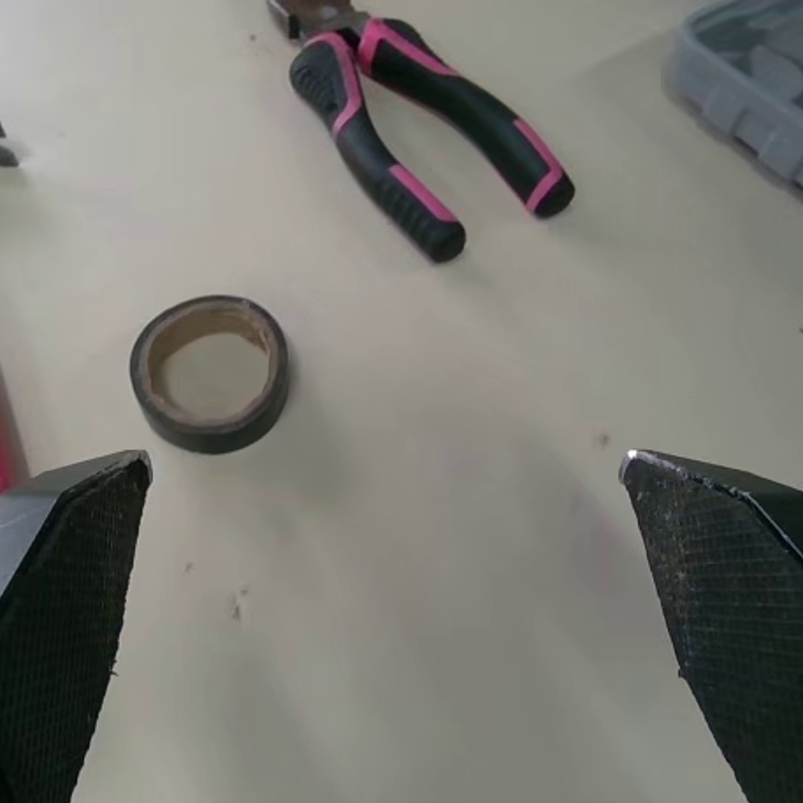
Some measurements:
- the black tape roll near (192, 320) distance to camera (cm): 18.7
- the black tape roll near (192, 320) width across (cm): 3.9
- true distance the black tape roll near (192, 320) to the pliers near (345, 43) (cm): 12.2
